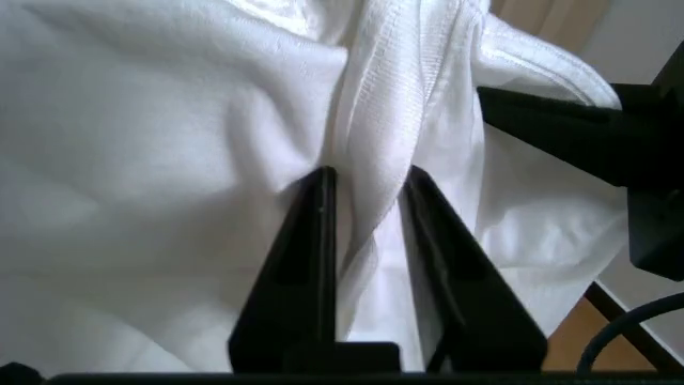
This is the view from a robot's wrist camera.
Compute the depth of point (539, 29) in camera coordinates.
80.0 cm

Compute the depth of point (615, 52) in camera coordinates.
91.9 cm

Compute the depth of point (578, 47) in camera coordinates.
92.9 cm

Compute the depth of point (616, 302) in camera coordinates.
115.3 cm

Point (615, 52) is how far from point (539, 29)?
30.0 cm

